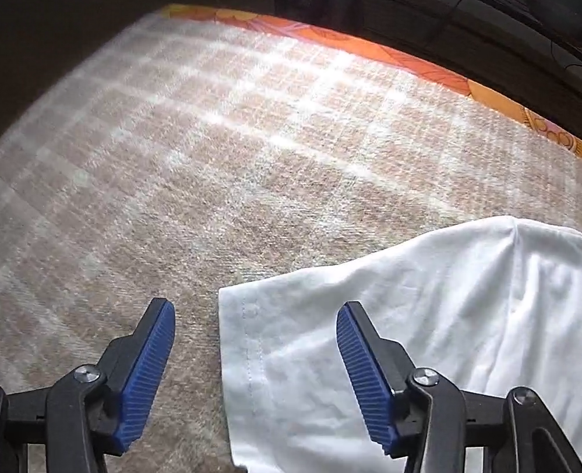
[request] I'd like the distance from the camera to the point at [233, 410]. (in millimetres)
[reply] 115 millimetres
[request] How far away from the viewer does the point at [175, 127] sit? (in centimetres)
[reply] 18.6 centimetres
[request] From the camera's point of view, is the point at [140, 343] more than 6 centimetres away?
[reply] Yes
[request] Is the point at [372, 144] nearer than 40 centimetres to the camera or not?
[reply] Yes
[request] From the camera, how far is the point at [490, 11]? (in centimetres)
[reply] 79.6 centimetres
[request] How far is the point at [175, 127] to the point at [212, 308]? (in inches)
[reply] 4.3 inches
